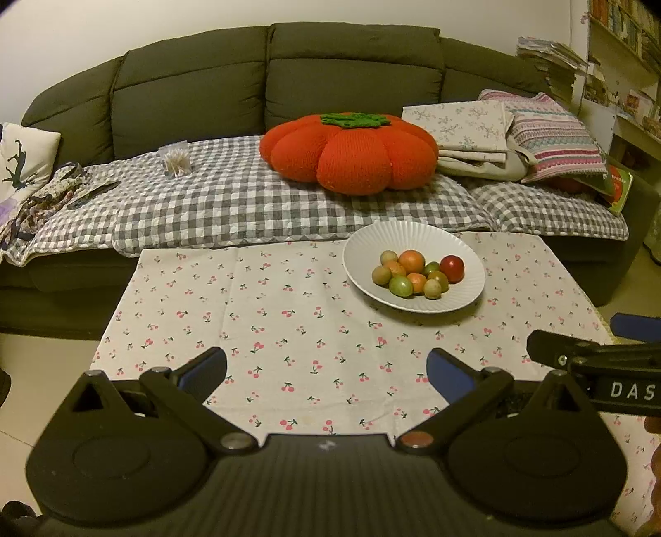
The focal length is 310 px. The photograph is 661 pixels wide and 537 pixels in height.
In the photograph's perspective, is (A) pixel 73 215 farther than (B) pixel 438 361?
Yes

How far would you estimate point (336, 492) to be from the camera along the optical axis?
4.6 centimetres

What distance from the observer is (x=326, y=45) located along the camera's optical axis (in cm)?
80.5

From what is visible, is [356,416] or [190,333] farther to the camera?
[190,333]

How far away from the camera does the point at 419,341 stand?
0.373 meters

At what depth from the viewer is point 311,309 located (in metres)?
0.411

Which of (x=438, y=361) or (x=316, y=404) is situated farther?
(x=316, y=404)

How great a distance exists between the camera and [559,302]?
0.413m

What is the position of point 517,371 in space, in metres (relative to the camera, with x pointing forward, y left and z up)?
(0.326, -0.244, -0.121)

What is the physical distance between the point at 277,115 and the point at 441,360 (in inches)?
38.46

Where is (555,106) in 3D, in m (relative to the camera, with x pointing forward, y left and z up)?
(0.660, -0.727, 0.545)

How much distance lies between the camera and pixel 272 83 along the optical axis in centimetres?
85.6

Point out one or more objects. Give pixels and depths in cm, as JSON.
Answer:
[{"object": "cherry-print tablecloth", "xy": [265, 314], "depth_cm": 40.9}, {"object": "white ribbed plate", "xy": [364, 252], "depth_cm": 47.0}, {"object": "dark green sofa", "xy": [198, 83], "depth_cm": 80.3}, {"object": "orange pumpkin cushion", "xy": [351, 153], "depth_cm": 49.0}]

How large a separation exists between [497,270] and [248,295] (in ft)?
1.363

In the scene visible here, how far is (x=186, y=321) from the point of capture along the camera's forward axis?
15.43 inches

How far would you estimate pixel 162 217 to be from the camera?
50.2 cm

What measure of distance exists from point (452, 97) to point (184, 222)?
0.945m

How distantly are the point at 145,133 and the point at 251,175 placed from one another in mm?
608
